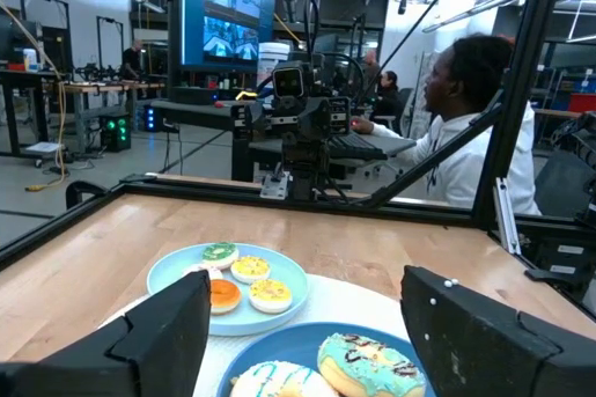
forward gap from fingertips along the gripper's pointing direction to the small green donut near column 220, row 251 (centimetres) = 35.3
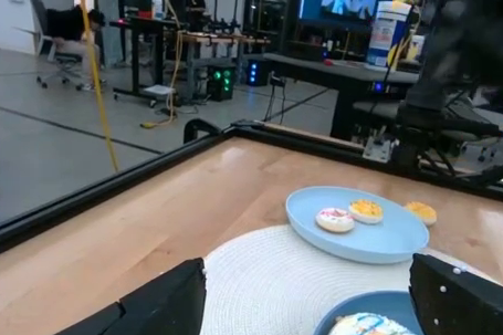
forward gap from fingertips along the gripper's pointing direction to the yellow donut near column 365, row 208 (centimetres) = 36.7
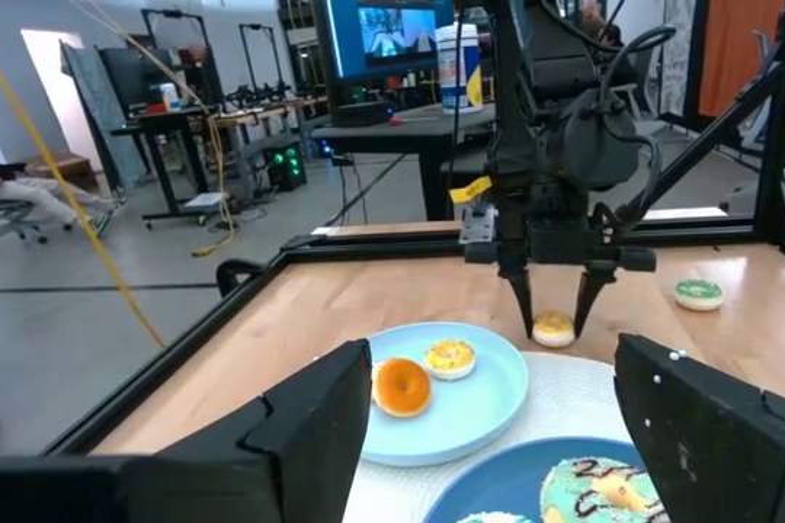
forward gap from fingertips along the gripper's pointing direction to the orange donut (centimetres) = 24.3
